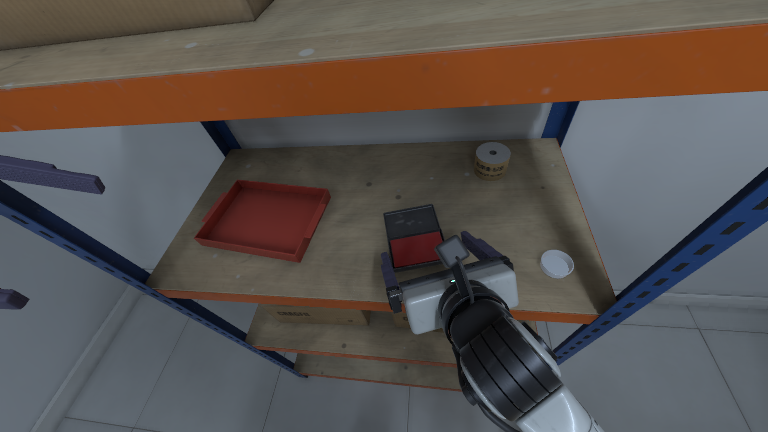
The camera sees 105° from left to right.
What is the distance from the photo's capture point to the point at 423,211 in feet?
2.111

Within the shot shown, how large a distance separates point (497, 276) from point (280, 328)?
83.9 centimetres

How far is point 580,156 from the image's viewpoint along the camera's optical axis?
2.563 feet

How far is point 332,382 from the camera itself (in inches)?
52.31

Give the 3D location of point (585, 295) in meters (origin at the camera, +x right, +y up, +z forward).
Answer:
(0.333, -0.131, 0.494)

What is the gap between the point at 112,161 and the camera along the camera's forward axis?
3.311 ft

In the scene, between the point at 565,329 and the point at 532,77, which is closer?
the point at 532,77

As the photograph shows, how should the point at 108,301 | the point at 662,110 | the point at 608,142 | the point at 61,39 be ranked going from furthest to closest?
the point at 108,301 > the point at 608,142 > the point at 662,110 > the point at 61,39

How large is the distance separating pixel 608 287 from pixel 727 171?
62.0 cm

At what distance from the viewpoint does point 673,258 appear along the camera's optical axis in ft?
1.073

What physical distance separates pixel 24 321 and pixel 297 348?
1294mm

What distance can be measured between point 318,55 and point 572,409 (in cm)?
31.5

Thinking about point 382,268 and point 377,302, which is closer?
point 382,268

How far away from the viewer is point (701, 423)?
42.68 inches

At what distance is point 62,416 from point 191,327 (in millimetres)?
609

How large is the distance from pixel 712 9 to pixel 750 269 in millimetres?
1501

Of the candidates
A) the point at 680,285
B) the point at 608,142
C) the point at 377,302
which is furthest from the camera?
the point at 680,285

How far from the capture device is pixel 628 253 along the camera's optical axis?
43.10 inches

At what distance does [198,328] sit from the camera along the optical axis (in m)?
1.572

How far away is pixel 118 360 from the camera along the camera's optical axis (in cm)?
152.3

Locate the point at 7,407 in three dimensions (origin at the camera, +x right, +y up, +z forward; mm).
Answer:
(-1527, -776, 1213)

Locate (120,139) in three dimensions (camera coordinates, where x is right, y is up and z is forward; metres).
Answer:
(-0.812, 0.236, 0.922)

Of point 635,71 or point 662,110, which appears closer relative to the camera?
point 635,71
